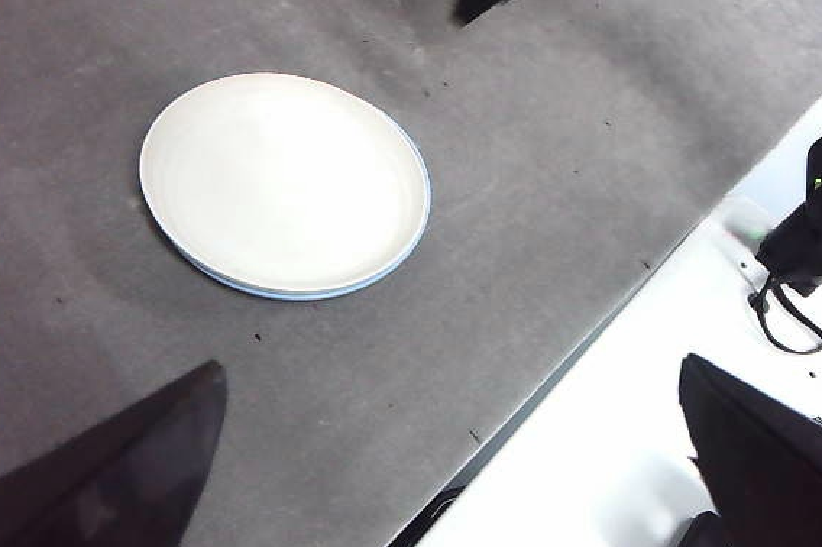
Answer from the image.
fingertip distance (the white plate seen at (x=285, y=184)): 0.41 m
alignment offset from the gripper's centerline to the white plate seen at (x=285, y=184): left: 0.13 m and down: 0.08 m
